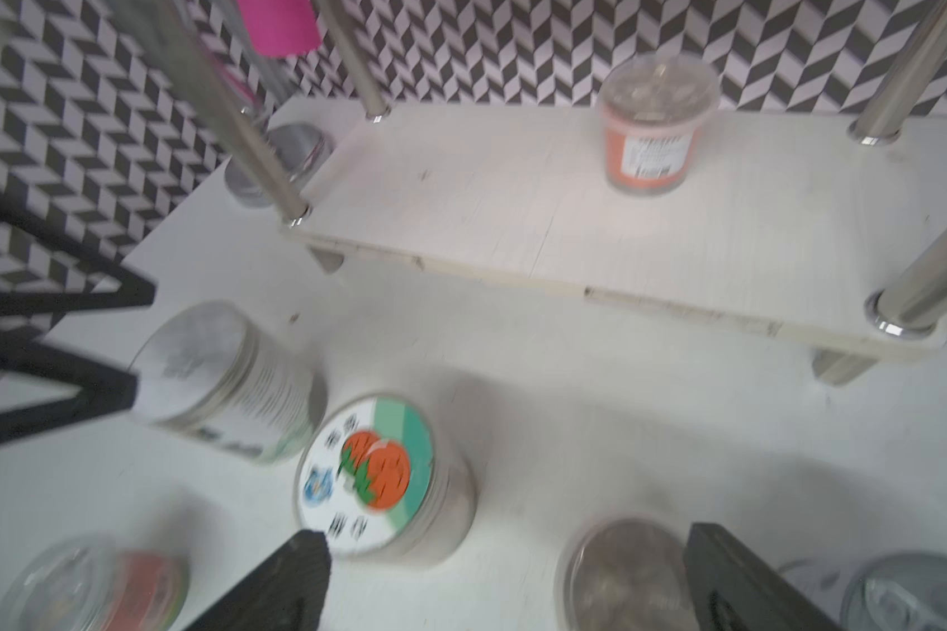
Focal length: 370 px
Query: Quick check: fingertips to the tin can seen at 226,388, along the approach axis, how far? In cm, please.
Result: 13.4 centimetres
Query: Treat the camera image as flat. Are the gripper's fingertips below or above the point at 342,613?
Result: above
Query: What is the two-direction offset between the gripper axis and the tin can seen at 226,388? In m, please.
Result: left 0.168 metres; down 0.053 metres
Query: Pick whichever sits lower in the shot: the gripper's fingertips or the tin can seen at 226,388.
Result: the gripper's fingertips
